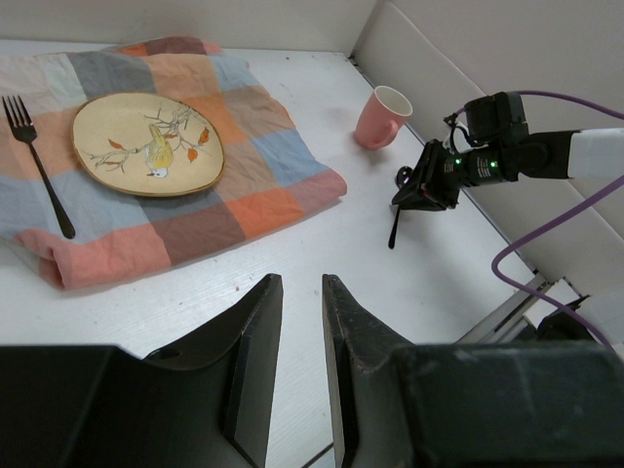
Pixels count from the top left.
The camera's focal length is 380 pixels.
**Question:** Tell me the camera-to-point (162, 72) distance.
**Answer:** 58.3 cm

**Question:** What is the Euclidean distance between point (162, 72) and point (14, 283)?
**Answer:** 37.0 cm

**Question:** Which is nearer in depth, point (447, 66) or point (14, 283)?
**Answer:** point (14, 283)

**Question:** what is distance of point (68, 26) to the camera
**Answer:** 58.0 cm

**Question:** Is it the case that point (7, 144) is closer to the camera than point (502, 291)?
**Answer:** yes

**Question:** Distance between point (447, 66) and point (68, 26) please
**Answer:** 71.7 cm

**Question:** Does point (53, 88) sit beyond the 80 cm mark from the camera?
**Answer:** no

